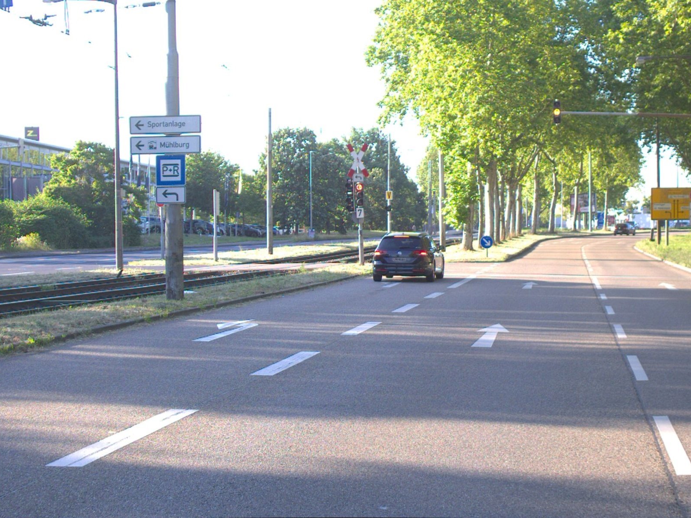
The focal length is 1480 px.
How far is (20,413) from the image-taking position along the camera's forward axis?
11901mm

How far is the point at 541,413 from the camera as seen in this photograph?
40.5 ft

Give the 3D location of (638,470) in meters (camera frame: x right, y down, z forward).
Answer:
(1.90, 1.36, 9.59)

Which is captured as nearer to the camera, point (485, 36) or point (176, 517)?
point (176, 517)

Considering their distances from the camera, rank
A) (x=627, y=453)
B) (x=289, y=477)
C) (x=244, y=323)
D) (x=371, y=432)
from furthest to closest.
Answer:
1. (x=244, y=323)
2. (x=371, y=432)
3. (x=627, y=453)
4. (x=289, y=477)

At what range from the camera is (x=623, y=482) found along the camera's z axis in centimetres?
897

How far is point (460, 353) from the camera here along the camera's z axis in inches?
718

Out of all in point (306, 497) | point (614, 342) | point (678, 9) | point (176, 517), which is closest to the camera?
point (176, 517)

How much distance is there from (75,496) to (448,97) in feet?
221

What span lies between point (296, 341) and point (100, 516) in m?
12.0

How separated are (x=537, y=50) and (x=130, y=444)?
68793 millimetres

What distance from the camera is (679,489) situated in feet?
28.9

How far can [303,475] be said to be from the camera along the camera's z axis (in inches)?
359

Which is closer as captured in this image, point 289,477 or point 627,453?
point 289,477

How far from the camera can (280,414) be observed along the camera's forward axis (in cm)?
1206

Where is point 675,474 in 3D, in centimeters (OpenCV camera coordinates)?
(209, 135, 938)

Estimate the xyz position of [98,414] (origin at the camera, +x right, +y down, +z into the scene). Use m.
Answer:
(-1.98, 1.24, 11.89)

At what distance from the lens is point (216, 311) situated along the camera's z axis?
2610cm

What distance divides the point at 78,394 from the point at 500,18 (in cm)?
6273

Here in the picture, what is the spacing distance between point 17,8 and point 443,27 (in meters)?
48.0

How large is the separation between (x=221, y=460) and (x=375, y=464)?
3.28ft

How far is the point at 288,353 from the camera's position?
704 inches

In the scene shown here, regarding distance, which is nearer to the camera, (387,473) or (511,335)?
(387,473)
